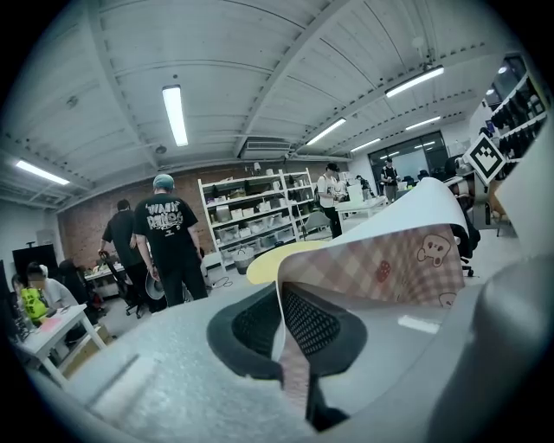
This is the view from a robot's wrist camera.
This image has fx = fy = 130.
Camera distance of the surface at (353, 107)? Reply in plain English. -> Around 2.10 m.
At which pixel can you see a yellow disc, and how far away, in m? -> (263, 263), 0.85 m
